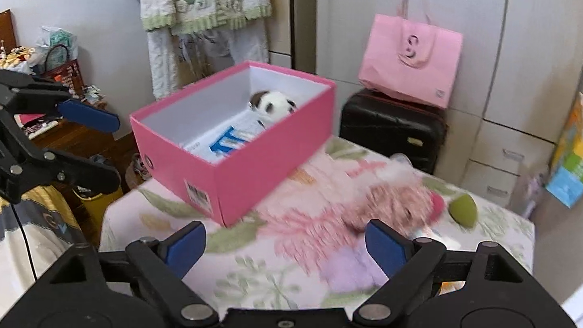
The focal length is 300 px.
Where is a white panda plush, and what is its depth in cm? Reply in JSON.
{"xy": [272, 107], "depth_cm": 43.3}
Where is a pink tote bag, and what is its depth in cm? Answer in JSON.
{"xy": [411, 59], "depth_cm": 71.6}
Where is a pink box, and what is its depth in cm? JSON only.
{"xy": [225, 189], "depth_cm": 28.8}
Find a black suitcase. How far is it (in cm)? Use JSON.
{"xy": [386, 125], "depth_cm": 75.6}
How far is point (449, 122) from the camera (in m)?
0.830
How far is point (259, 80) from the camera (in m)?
0.492
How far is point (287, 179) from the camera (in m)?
0.383
